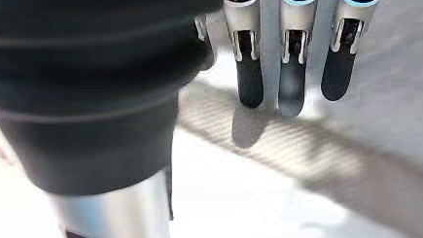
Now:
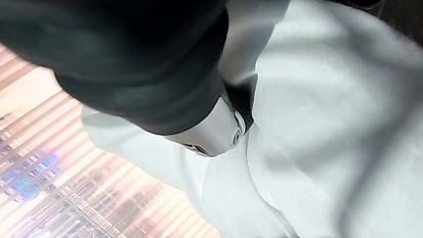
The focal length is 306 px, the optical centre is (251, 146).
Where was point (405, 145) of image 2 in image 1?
out of view
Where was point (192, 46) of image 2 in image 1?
on the gripper
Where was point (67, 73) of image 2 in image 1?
on the gripper
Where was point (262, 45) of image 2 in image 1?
out of view
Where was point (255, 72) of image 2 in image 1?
out of view
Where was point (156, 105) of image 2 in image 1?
moved
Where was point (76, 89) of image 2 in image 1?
on the gripper
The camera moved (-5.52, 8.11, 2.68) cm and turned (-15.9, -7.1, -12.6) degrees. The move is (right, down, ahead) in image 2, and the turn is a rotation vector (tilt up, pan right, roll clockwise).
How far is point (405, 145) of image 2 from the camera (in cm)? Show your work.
Same point in image 1: out of view, so can't triangulate
Estimated depth ~ 7.8 cm
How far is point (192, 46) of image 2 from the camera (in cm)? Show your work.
Same point in image 1: it moves with the camera, so can't triangulate
Estimated depth ~ 6.4 cm
